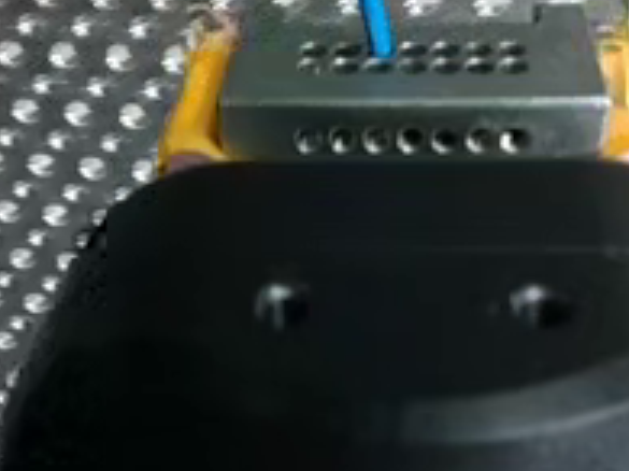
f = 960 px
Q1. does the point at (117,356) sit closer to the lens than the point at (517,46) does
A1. yep

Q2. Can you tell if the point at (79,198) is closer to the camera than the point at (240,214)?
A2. nope

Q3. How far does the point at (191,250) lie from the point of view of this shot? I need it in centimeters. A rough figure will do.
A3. 9 centimetres

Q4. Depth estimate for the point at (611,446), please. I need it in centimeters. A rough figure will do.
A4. 7 centimetres

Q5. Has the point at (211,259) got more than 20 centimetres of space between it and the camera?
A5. nope

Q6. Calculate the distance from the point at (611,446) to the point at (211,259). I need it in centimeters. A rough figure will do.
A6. 4 centimetres

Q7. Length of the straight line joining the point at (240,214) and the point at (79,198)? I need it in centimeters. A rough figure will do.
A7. 28 centimetres

